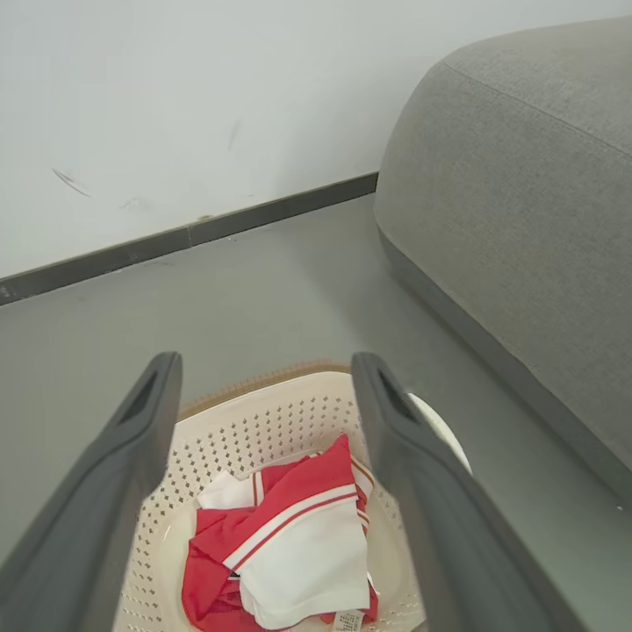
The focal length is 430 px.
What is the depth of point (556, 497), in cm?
49.1
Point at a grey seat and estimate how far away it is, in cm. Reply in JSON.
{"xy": [609, 213], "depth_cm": 35.3}
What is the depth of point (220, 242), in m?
0.81
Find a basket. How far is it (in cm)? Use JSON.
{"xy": [277, 420], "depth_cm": 45.9}
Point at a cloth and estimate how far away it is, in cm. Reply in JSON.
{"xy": [277, 571], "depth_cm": 43.2}
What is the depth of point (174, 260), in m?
0.78
